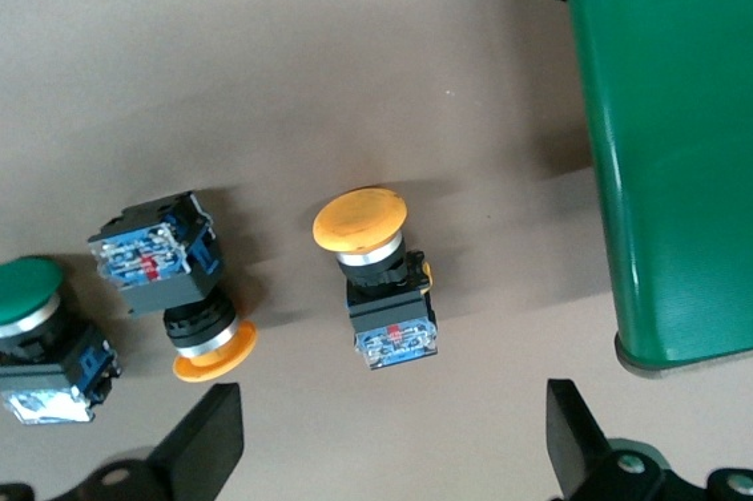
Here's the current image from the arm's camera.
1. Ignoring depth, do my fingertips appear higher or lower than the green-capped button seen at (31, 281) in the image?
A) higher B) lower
B) lower
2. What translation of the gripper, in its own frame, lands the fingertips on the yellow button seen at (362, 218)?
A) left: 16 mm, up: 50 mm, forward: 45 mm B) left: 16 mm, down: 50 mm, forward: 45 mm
A) left: 16 mm, up: 50 mm, forward: 45 mm
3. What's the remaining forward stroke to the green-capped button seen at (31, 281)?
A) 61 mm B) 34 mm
A) 61 mm
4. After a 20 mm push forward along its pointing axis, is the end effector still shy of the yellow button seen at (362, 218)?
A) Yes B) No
A) Yes
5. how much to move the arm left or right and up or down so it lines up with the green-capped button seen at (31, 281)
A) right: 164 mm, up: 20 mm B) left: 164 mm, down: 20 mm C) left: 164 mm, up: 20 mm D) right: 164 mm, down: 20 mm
C) left: 164 mm, up: 20 mm
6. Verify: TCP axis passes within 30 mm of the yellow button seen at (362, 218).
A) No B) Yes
A) No
